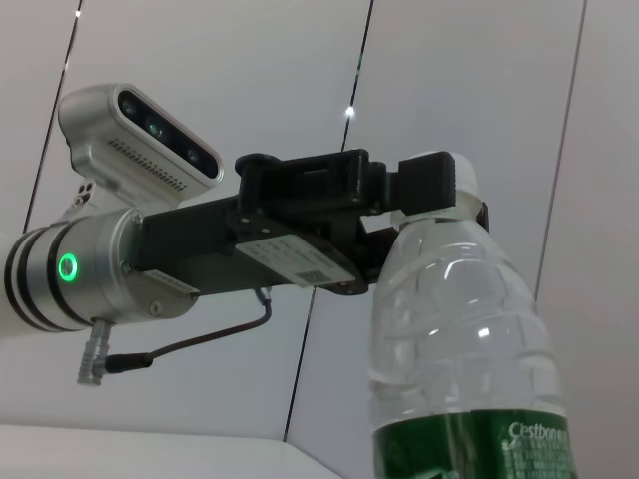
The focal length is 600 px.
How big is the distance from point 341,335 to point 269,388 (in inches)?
5.60

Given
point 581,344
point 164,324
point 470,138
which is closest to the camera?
point 581,344

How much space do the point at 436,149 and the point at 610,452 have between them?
39.0cm

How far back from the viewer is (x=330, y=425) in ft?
2.646

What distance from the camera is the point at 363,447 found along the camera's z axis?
74.3 cm

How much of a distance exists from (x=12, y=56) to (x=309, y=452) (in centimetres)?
61.9

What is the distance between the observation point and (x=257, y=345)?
865 mm

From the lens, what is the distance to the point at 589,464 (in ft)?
1.649

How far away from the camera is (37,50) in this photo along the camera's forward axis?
0.707m

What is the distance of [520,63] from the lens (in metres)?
0.656

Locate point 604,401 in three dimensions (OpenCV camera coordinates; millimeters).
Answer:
(229, 133, 503)

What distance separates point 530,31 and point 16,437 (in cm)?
71.6

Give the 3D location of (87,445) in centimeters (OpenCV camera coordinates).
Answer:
(-27.3, 23.4, 69.8)

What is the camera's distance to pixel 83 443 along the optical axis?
0.704 metres

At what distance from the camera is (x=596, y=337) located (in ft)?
1.709

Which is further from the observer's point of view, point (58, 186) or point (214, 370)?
point (214, 370)

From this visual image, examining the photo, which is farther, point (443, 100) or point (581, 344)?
point (443, 100)

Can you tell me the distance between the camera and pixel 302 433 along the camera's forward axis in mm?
859

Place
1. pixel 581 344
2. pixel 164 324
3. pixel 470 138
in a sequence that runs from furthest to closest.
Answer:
pixel 164 324, pixel 470 138, pixel 581 344

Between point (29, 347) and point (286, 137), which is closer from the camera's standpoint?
point (29, 347)

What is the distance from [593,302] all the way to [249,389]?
502mm

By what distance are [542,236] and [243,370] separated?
462mm

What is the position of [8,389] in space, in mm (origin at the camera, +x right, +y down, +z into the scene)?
(-369, 173, 709)
